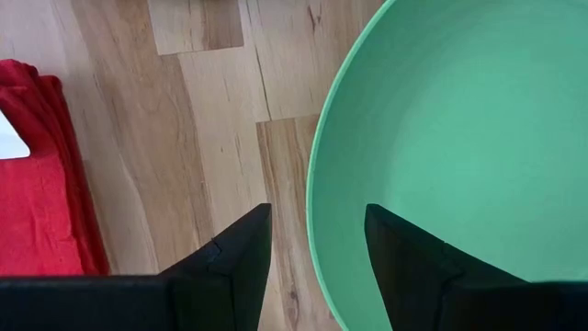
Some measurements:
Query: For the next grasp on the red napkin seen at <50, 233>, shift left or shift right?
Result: left
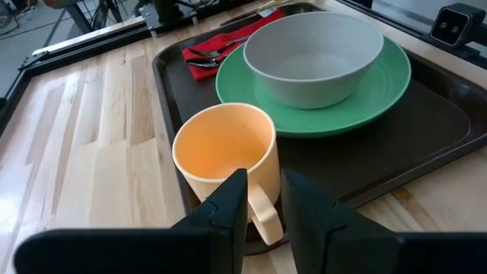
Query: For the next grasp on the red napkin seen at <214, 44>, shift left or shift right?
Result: left
